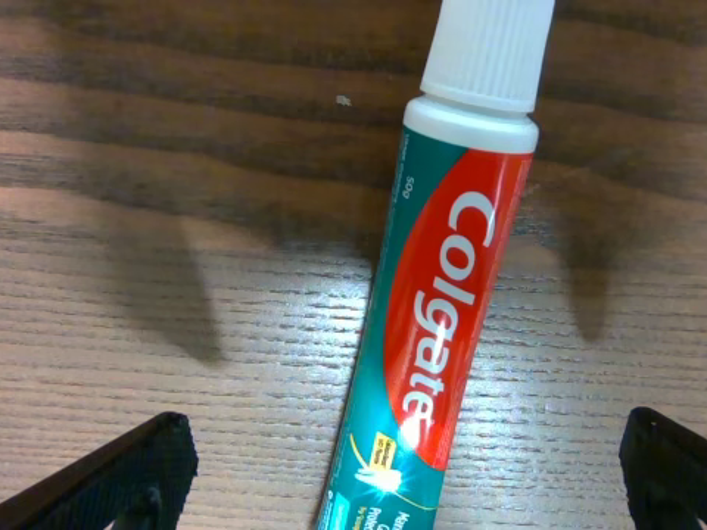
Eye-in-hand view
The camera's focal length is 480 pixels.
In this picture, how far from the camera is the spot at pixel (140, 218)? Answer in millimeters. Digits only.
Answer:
100
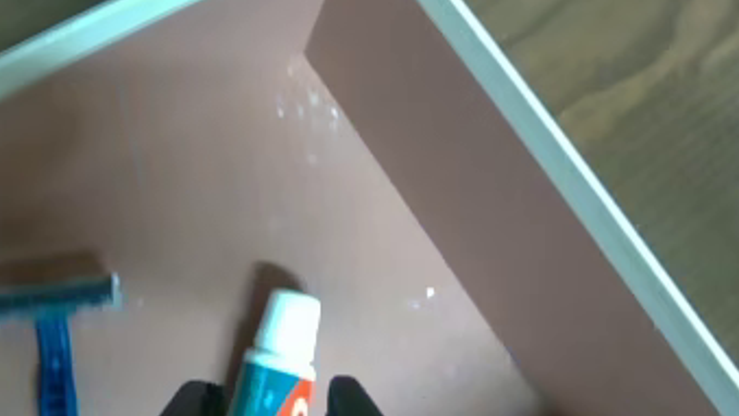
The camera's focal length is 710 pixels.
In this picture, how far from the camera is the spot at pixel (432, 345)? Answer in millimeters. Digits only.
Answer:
238
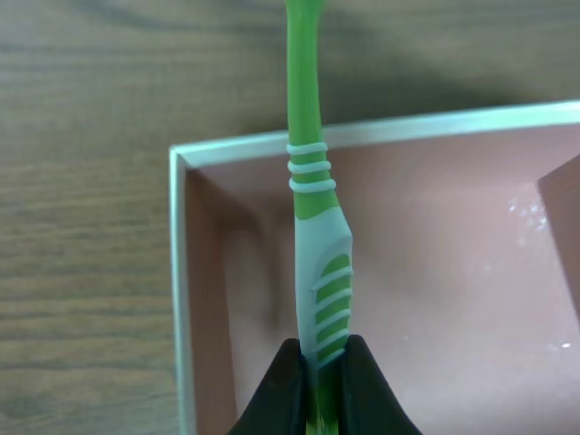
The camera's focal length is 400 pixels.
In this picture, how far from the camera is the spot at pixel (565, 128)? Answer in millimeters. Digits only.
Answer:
153
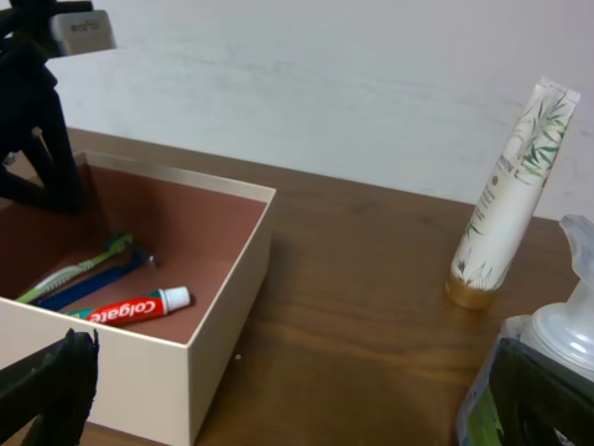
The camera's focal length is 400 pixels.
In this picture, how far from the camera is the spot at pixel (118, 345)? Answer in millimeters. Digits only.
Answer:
198
